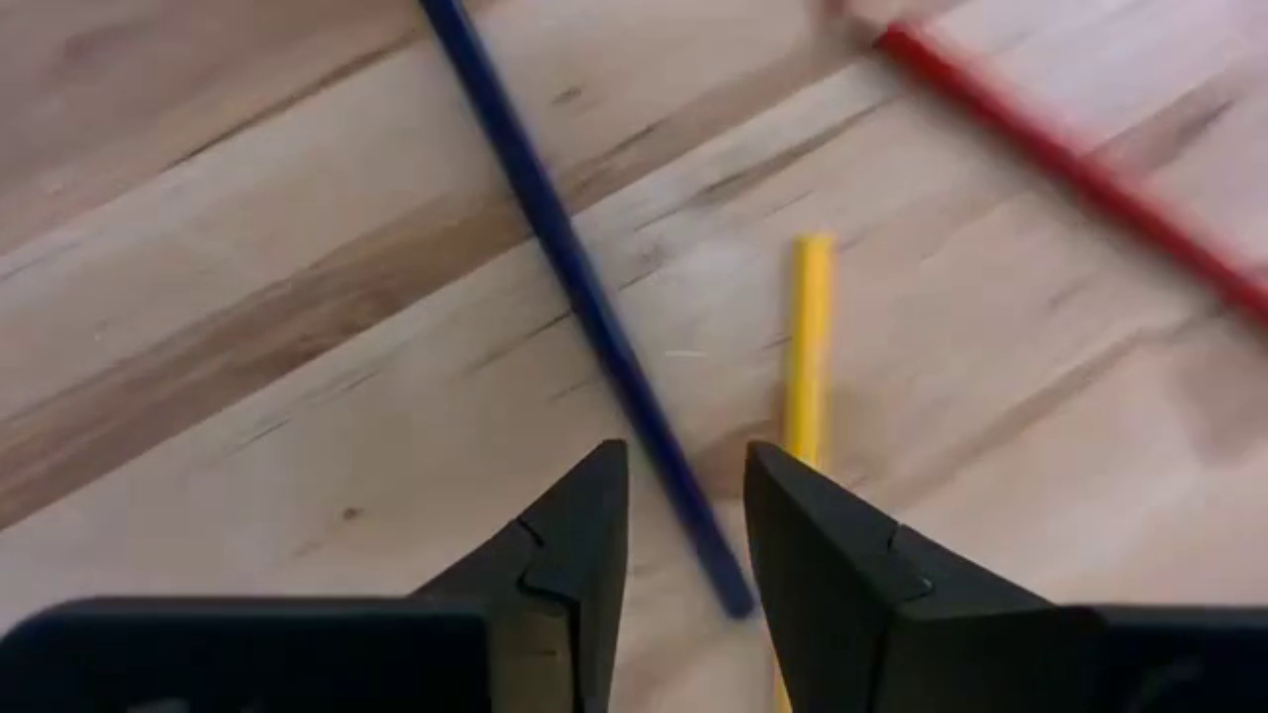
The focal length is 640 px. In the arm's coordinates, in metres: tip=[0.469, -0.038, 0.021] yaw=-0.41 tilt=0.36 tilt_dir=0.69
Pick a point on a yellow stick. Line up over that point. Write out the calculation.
Yellow stick: at (813, 298)
Where the gripper would land: (661, 446)
Gap right in the image ≈ 0.034 m
Gap up in the image ≈ 0.032 m
Image right, in the arm's axes = (cos(yaw), sin(yaw)) = (cos(-0.41), sin(-0.41)) = (0.917, -0.399)
Image up, in the arm's axes = (-sin(yaw), cos(yaw)) = (0.399, 0.917)
Move = gap right × image right + gap up × image up = 0.034 × (0.917, -0.399) + 0.032 × (0.399, 0.917) = (0.044, 0.016) m
Goal = tip + move = (0.469, -0.038) + (0.044, 0.016) = (0.513, -0.022) m
Length of the move = √(0.044² + 0.016²) = 0.047 m
Lined up before moving (within 0.02 m)? 0.047 ≥ 0.02, so no
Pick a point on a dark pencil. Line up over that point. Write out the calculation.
Dark pencil: at (551, 238)
Where the gripper would land: (661, 446)
Gap right in the image ≈ -0.023 m
Gap up in the image ≈ 0.045 m
Image right, in the arm's axes = (cos(yaw), sin(yaw)) = (cos(-0.41), sin(-0.41)) = (0.917, -0.399)
Image up, in the arm's axes = (-sin(yaw), cos(yaw)) = (0.399, 0.917)
Move = gap right × image right + gap up × image up = -0.023 × (0.917, -0.399) + 0.045 × (0.399, 0.917) = (-0.003, 0.050) m
Goal = tip + move = (0.469, -0.038) + (-0.003, 0.050) = (0.466, 0.012) m
Length of the move = √((-0.003)² + 0.050²) = 0.050 m
Lined up before moving (within 0.02 m)? 0.050 ≥ 0.02, so no
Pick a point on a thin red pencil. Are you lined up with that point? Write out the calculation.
Thin red pencil: at (900, 38)
Where the gripper would land: (661, 446)
Gap right in the image ≈ 0.055 m
Gap up in the image ≈ 0.090 m
Image right, in the arm's axes = (cos(yaw), sin(yaw)) = (cos(-0.41), sin(-0.41)) = (0.917, -0.399)
Image up, in the arm's axes = (-sin(yaw), cos(yaw)) = (0.399, 0.917)
Move = gap right × image right + gap up × image up = 0.055 × (0.917, -0.399) + 0.090 × (0.399, 0.917) = (0.086, 0.061) m
Goal = tip + move = (0.469, -0.038) + (0.086, 0.061) = (0.555, 0.023) m
Length of the move = √(0.086² + 0.061²) = 0.105 m
Lined up (within 0.02 m)? 0.105 ≥ 0.02, so no
